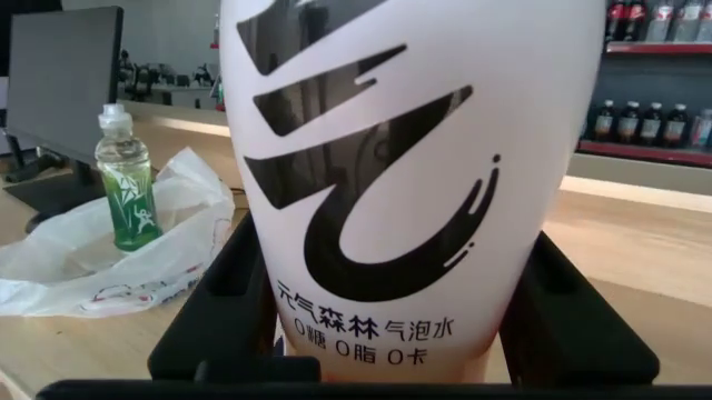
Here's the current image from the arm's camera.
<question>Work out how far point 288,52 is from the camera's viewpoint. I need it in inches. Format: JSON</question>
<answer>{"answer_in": 2.1}</answer>
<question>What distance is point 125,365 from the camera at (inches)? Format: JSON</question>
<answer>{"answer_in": 14.1}</answer>
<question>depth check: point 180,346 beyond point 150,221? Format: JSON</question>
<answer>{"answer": false}</answer>
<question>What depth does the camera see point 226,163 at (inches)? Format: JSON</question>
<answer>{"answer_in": 32.4}</answer>
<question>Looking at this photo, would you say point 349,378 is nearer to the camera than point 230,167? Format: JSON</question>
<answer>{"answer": true}</answer>
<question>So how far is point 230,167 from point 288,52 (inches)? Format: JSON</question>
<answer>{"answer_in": 32.1}</answer>
